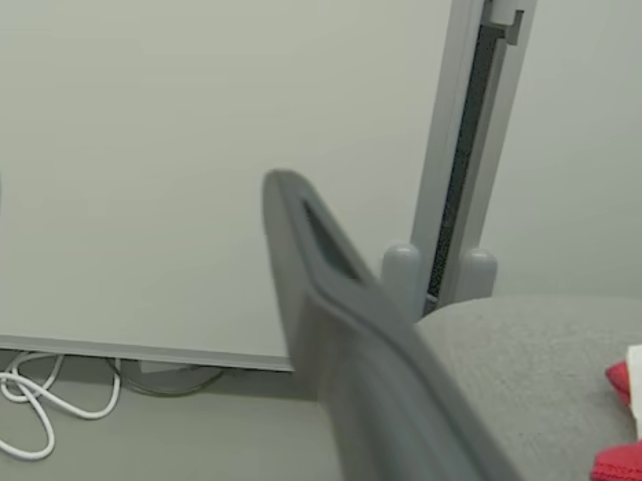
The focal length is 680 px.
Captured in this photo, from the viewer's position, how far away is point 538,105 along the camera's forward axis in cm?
73.4

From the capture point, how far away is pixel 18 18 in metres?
0.61

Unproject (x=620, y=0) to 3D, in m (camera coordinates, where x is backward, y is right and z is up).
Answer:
(-0.691, 0.274, 0.225)

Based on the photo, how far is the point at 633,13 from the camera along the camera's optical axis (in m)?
0.70

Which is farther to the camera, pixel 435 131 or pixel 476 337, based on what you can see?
pixel 435 131

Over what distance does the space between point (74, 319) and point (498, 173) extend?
503 mm

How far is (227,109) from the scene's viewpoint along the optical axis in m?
0.69

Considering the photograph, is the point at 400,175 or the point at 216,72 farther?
the point at 400,175

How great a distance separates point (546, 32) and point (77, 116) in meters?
0.47

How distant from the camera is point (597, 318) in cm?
49.7

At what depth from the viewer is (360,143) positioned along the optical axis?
0.73 m

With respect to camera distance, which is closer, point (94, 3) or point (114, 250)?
point (94, 3)

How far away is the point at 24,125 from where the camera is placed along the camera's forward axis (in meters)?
0.67

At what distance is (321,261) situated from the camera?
9.2 centimetres

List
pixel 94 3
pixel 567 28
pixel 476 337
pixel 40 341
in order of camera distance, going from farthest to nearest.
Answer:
1. pixel 40 341
2. pixel 567 28
3. pixel 94 3
4. pixel 476 337

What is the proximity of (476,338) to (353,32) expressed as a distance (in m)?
0.33

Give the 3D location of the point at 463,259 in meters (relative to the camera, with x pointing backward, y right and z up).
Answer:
(-0.809, 0.148, -0.018)

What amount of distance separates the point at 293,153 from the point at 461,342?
1.019ft

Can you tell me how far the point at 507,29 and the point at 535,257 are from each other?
10.18 inches

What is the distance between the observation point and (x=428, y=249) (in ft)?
2.64

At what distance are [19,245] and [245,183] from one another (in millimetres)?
272

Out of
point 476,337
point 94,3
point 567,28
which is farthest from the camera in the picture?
point 567,28

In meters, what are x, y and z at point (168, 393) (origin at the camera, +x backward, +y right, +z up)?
(-0.877, -0.197, -0.199)
